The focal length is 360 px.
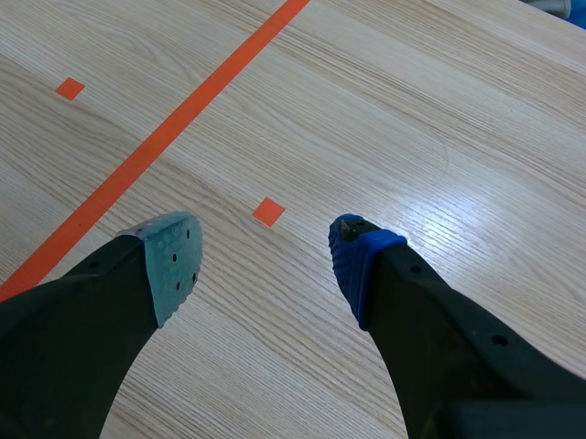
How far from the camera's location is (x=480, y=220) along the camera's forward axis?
310mm

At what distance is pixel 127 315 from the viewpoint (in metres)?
0.100

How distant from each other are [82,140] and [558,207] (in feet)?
1.395

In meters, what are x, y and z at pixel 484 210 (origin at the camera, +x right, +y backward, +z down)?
(0.164, -0.314, -0.006)

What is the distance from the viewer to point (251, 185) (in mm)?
302

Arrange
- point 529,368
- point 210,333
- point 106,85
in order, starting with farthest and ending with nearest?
point 106,85 > point 210,333 > point 529,368

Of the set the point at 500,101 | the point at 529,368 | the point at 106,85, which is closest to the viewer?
the point at 529,368

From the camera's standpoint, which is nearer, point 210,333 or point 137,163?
point 210,333

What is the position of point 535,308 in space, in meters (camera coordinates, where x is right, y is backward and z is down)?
(0.190, -0.284, 0.073)

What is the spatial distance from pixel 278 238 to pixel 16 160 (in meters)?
0.225

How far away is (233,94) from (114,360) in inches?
11.24

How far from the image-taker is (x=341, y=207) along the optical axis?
11.89 inches

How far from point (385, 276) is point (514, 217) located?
0.265 metres

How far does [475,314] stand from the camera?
0.080 metres

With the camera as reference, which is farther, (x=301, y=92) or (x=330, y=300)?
(x=301, y=92)

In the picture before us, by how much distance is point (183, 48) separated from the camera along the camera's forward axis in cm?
35.2

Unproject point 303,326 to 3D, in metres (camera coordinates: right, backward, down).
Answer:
(0.004, -0.263, 0.079)

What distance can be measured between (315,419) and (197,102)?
27.8 centimetres

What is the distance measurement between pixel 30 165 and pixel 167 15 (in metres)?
0.203

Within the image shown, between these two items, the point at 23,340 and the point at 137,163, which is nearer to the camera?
the point at 23,340

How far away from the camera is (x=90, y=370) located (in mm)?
86

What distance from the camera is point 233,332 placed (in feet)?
0.841

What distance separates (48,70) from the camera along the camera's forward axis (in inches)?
12.86
